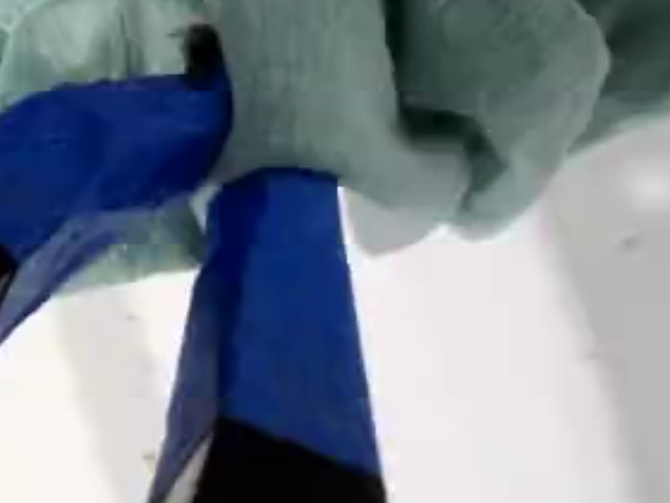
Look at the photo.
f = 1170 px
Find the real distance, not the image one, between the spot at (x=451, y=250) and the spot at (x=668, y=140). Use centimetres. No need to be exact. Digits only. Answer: 6
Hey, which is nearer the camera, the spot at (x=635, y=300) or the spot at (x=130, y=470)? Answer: spot at (x=635, y=300)
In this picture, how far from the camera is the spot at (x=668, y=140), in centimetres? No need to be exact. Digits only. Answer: 25
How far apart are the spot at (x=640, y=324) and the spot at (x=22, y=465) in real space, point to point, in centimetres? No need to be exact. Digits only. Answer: 21
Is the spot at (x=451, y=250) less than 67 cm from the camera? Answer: Yep.
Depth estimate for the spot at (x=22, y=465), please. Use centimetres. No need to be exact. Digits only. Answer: 39
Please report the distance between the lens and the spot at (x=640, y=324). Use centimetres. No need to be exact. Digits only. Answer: 27
